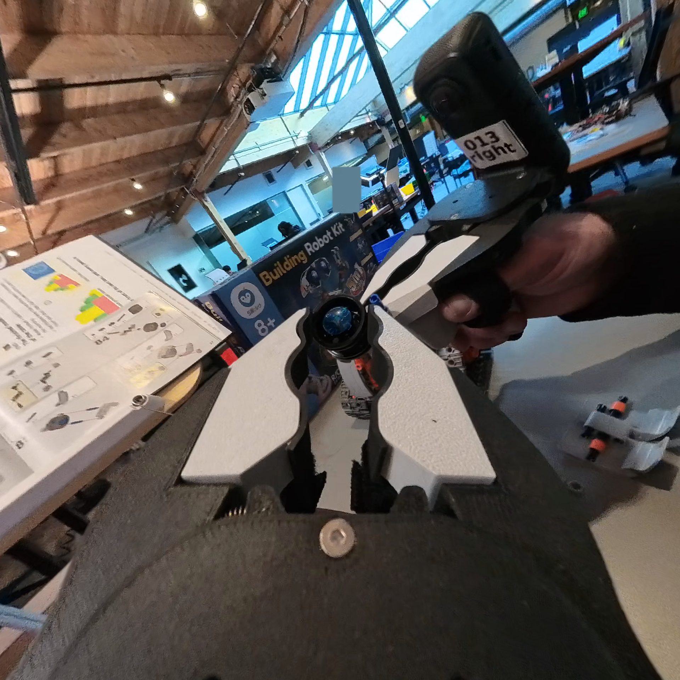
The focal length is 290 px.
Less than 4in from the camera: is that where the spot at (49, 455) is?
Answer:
No.
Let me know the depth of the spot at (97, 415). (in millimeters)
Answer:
259mm.
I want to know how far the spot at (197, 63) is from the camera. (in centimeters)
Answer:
334.3cm.
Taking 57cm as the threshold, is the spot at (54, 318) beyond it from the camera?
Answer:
No.
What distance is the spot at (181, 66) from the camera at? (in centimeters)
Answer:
324.9cm.
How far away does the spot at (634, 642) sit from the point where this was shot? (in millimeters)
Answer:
42mm.
